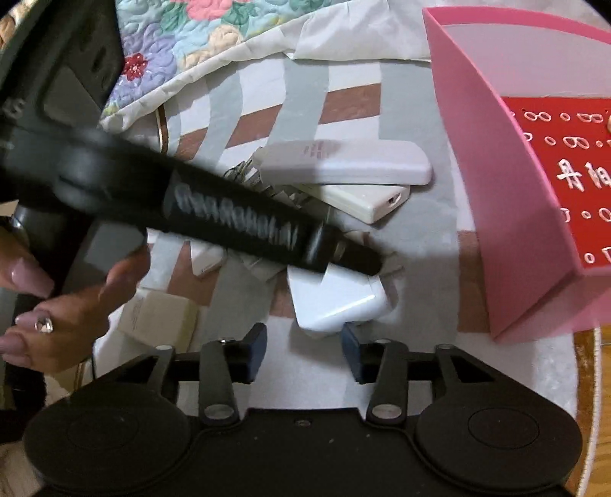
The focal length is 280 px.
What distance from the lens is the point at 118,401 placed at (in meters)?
0.053

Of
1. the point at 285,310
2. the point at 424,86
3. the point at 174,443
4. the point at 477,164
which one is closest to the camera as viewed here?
the point at 174,443

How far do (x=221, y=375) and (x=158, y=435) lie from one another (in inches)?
1.16

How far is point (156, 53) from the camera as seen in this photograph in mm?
301

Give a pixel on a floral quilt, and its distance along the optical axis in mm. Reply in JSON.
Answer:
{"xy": [183, 41], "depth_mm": 295}

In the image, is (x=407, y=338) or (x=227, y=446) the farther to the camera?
(x=407, y=338)

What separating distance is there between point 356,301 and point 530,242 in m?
0.096

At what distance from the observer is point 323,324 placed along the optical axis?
15.7 cm

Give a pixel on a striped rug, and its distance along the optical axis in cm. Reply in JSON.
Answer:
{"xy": [343, 103], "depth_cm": 28.5}

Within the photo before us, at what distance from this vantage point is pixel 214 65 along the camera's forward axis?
326 mm

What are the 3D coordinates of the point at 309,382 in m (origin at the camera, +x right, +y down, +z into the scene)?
(0.005, 0.078, 0.180)

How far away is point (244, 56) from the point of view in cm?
32.1

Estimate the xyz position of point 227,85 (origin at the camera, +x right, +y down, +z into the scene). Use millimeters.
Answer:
(-115, -278, 367)

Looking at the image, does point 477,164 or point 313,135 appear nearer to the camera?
point 477,164

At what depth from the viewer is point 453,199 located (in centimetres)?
18.6

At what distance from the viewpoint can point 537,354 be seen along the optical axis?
12.1cm

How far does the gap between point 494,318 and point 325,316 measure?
98 millimetres

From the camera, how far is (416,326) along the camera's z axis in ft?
0.541

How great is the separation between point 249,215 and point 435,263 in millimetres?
146
